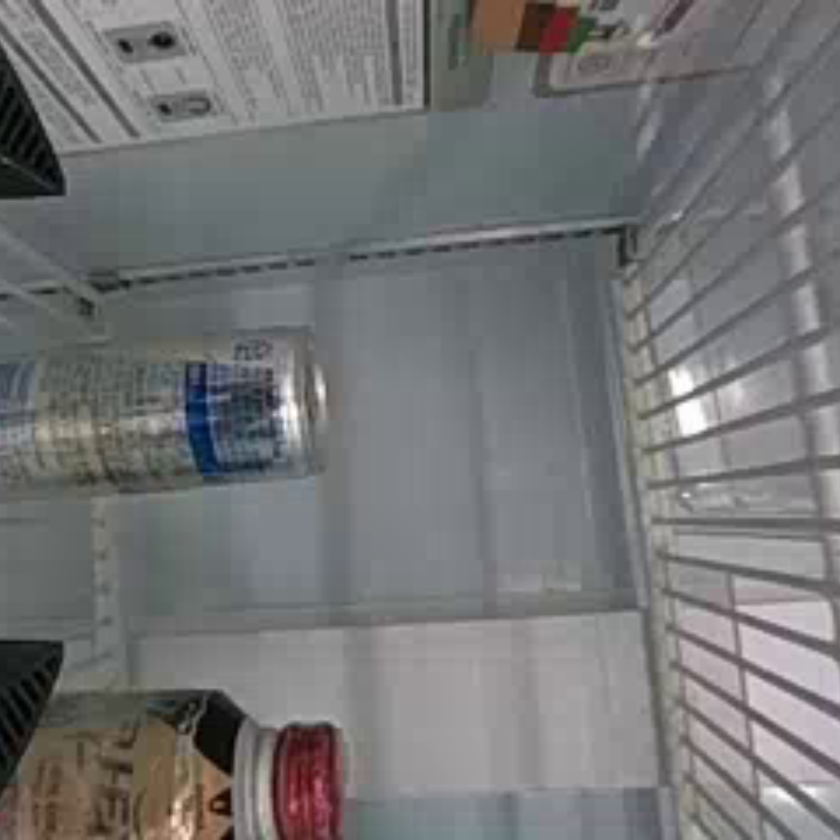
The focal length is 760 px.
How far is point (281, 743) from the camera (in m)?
0.25
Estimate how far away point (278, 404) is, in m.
0.24
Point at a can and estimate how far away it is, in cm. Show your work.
Location: (166, 414)
Edge pixels: (115, 347), (128, 490)
Span in the image = √((128 − 115)² + (490 − 347)²) = 144 px
Actual span ≈ 4.8 cm
Distance = focal length × actual span / span in the image = 760 × 4.8 / 144 = 25.3 cm
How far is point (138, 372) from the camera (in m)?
0.25
